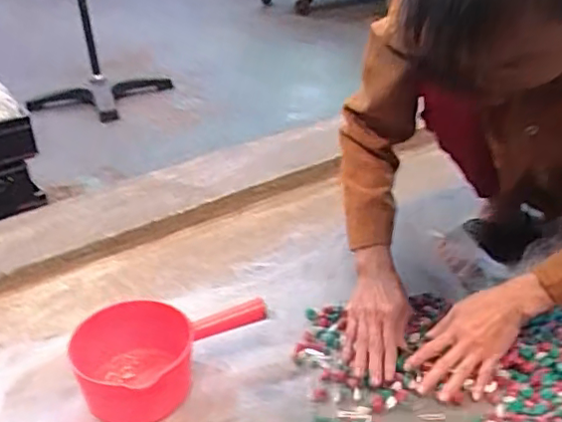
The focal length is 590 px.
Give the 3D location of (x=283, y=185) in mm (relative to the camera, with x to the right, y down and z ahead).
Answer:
(7, -63, 1474)

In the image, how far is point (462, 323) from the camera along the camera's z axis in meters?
0.757

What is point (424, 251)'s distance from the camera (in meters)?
0.955

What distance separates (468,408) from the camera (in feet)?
2.347

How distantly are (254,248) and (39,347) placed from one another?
22.68 inches

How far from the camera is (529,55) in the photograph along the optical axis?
0.544m

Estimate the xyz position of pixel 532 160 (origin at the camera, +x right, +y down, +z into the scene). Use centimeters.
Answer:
(32.5, -6.5, 78.0)

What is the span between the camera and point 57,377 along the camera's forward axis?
732 mm

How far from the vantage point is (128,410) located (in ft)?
2.185

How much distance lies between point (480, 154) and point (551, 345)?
0.891ft

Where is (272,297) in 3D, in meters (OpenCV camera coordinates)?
(-0.014, 0.130, 0.892)

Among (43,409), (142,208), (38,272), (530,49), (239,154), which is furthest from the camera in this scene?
(239,154)

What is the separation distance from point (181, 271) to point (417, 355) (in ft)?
1.926

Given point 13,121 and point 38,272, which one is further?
point 13,121

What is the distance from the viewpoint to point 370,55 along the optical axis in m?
0.816

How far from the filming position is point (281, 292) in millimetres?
900

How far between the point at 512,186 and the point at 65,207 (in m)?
0.963

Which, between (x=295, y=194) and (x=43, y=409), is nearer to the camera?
(x=43, y=409)

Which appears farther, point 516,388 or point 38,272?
point 38,272

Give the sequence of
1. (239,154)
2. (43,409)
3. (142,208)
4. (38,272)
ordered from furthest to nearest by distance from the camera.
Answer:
(239,154) → (142,208) → (38,272) → (43,409)

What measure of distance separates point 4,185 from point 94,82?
1149 mm

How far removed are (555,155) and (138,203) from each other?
2.892ft

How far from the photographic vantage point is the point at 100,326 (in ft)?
2.518
